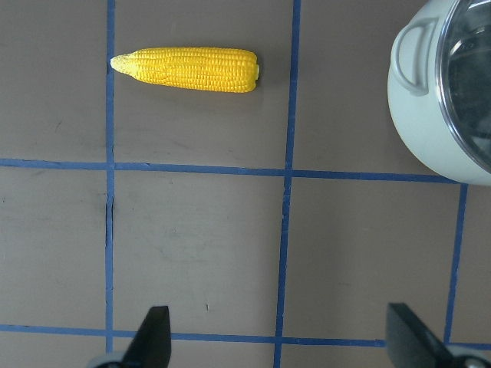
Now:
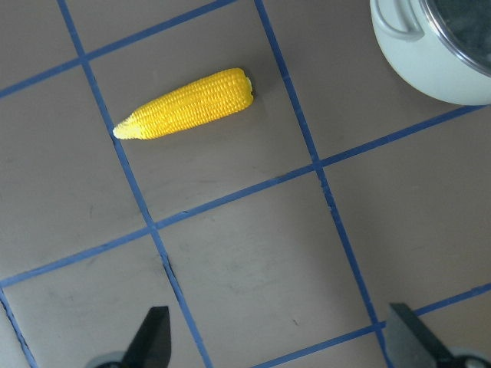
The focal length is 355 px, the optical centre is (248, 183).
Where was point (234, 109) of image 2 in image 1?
[233, 88]
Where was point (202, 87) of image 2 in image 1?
[212, 56]
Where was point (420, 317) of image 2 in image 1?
[320, 346]
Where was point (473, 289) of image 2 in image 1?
[377, 340]
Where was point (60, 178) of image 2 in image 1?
[41, 81]
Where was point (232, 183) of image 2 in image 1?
[203, 156]
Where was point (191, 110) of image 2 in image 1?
[193, 71]
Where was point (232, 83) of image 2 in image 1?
[241, 63]
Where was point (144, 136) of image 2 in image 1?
[139, 76]
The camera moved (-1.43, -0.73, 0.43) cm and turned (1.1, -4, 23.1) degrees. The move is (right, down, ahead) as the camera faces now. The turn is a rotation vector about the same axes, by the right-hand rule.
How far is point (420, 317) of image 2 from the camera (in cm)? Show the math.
Same point in image 1: (320, 346)
Lens distortion: small
Corrected for the turn = (320, 346) rotated by (-1.1, 4, -23.1) degrees = (408, 310)
Disparity in x = 408 - 420 = -12 px
Pixels from centre = 408 - 248 = 160 px
Depth = (focal length * move right - pixels from centre * move ahead) / disparity = (355 * (-1.43) - 160 * 0.43) / (-12) = (-507.65 - 68.8) / (-12) = -576.45 / (-12) = 48.0 cm
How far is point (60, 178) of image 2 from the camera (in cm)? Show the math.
Same point in image 1: (41, 81)
Lens distortion: small
Corrected for the turn = (41, 81) rotated by (-1.1, 4, -23.1) degrees = (52, 173)
Disparity in x = 52 - 60 = -8 px, too small to triangulate
Estimated depth ~ 47.9 cm
